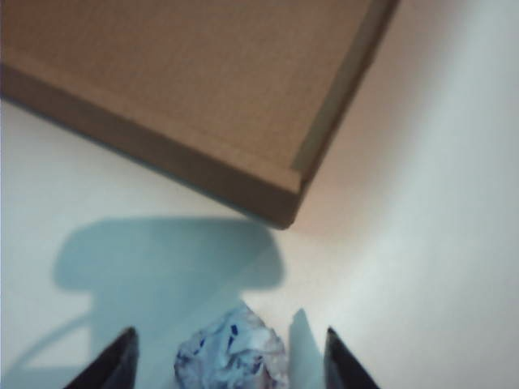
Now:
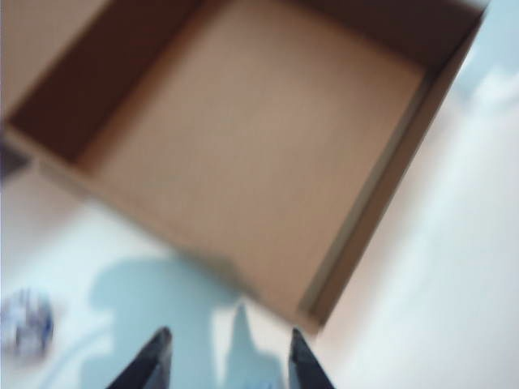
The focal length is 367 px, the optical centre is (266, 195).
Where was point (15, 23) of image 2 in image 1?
out of view
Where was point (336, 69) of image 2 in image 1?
out of view
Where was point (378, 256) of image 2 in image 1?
[395, 121]
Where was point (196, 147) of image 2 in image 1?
out of view
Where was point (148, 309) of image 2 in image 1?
[46, 228]
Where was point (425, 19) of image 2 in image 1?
out of view
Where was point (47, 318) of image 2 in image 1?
out of view
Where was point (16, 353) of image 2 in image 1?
out of view
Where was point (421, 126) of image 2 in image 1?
out of view
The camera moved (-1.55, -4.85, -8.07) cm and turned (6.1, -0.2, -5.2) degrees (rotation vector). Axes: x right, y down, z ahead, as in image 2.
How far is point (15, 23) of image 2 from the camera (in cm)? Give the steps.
Match in image 1: out of view, so can't triangulate
Depth by eye ≈ 20.6 cm
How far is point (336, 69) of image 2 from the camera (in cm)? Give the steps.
Match in image 1: out of view, so can't triangulate
Depth by eye ≈ 27.5 cm
